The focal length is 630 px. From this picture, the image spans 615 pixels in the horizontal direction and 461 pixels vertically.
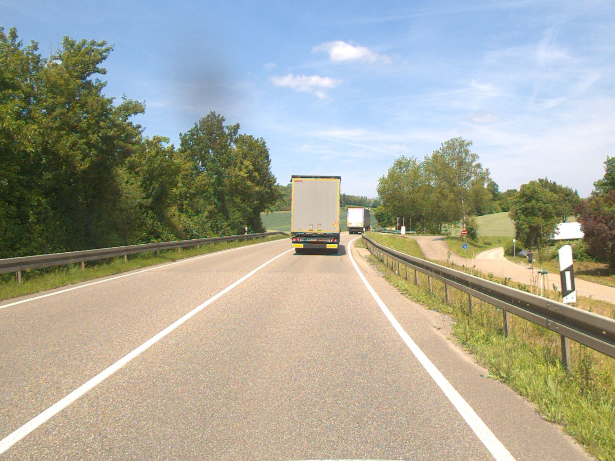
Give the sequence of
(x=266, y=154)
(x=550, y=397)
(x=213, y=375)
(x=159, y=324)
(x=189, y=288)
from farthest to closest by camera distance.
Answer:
(x=266, y=154) → (x=189, y=288) → (x=159, y=324) → (x=213, y=375) → (x=550, y=397)

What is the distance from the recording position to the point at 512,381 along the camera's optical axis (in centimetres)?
618

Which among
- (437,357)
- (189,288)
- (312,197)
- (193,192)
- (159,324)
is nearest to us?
(437,357)

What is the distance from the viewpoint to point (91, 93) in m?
25.0

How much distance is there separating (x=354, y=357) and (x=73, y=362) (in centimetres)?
320

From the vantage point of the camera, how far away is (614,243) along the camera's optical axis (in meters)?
51.9

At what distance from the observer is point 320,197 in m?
32.1

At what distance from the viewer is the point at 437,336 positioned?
8986mm

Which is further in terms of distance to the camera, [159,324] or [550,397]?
[159,324]

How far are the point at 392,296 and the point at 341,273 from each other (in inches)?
259

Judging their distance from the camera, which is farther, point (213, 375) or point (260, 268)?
point (260, 268)

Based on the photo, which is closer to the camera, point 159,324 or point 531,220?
point 159,324

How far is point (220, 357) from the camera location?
7.43 meters

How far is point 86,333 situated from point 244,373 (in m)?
3.47

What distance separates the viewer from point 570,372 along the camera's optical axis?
19.4 feet

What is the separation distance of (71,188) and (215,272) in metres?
7.96

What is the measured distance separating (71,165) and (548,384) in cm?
2274

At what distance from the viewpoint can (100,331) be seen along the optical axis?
30.7 ft

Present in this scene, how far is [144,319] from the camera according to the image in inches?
408

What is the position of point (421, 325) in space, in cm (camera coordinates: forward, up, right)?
(1003, -143, 181)

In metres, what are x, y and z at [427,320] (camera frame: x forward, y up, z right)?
(10.54, -1.43, 2.01)

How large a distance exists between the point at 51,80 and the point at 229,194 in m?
44.2

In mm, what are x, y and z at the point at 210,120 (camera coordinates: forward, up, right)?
(58543, 9722, -8908)
